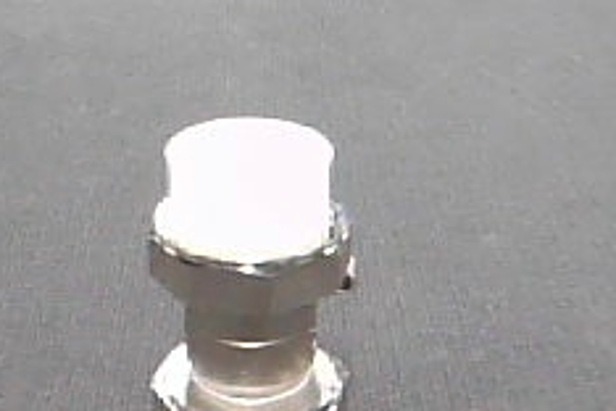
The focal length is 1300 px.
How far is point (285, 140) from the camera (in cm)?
30.0
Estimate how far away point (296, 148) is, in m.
0.299
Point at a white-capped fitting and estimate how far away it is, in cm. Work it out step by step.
Pixel: (246, 201)
Edges: (167, 192), (330, 192)
Apparent size = 330 - 167 = 163 px
Actual size ≈ 3.7 cm
Depth = focal length × actual size / apparent size = 1300 × 3.7 / 163 = 29.5 cm
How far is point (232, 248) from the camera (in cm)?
28.7
